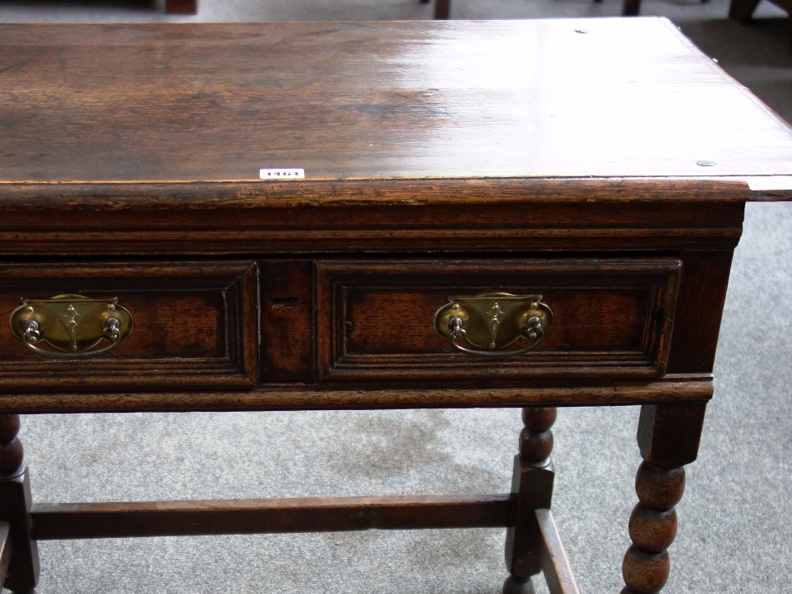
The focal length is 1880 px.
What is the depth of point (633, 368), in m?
1.423
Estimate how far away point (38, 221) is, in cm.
135.4
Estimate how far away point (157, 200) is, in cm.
133.7
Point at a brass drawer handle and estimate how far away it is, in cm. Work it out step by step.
Location: (71, 326)
Opposite edges: (10, 326), (131, 326)
Apparent span = 131 - 10 = 121 px
Physical span ≈ 9.0 cm
Depth = focal length · physical span / apparent span = 1880 · 9.0 / 121 = 139.8 cm
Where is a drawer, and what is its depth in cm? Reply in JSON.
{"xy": [66, 306], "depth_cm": 138.9}
